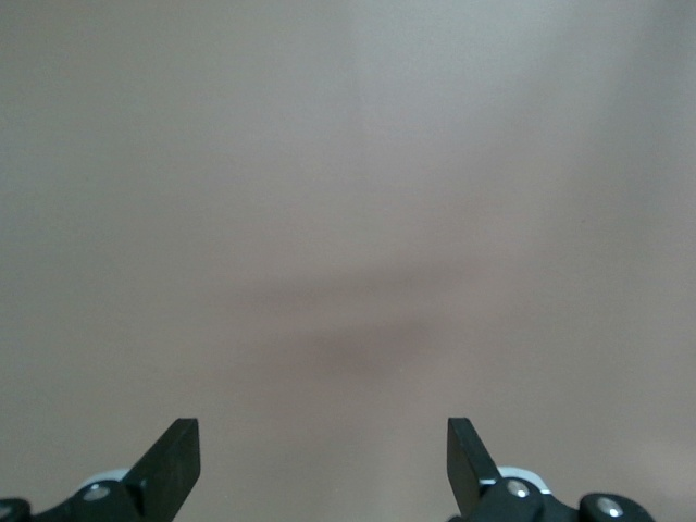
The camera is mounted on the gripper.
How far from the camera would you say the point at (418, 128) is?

Roughly 0.496 m.

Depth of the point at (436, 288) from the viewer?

Roughly 0.542 m.

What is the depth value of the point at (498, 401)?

Roughly 0.572 m.

